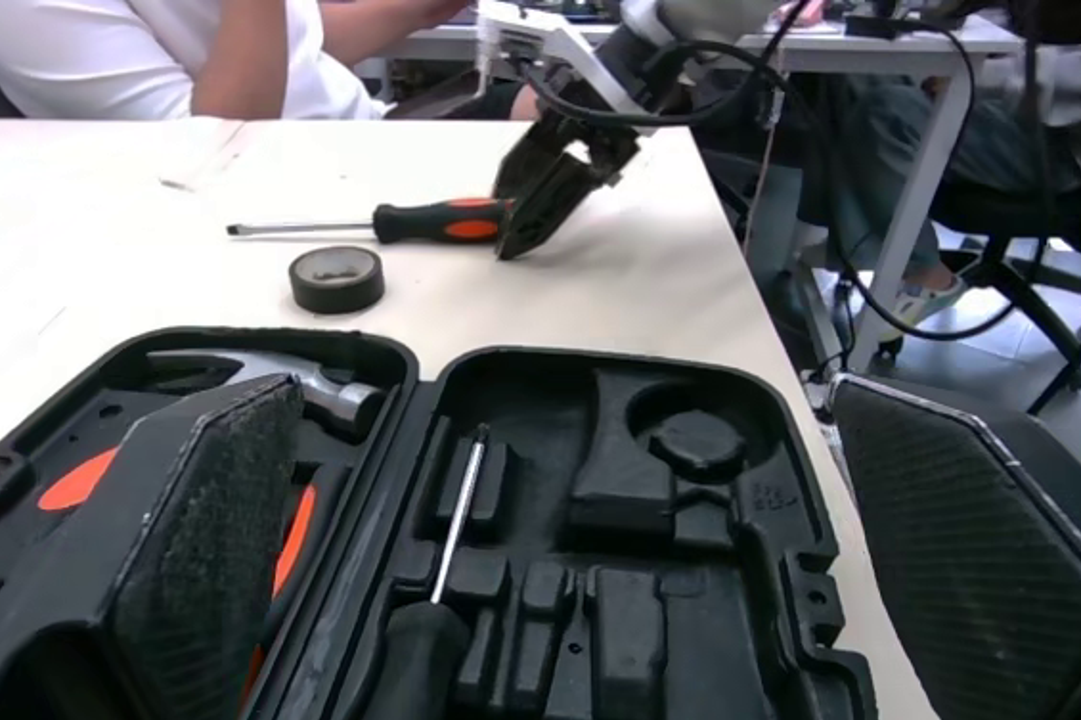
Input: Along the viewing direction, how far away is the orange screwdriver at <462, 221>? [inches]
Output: 17.6 in
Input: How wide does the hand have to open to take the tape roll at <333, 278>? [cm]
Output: 4.8 cm
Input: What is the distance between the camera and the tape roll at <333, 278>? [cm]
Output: 39.2 cm
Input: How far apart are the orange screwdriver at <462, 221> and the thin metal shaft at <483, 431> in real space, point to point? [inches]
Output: 8.3 in
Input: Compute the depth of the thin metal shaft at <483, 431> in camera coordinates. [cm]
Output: 28.6 cm
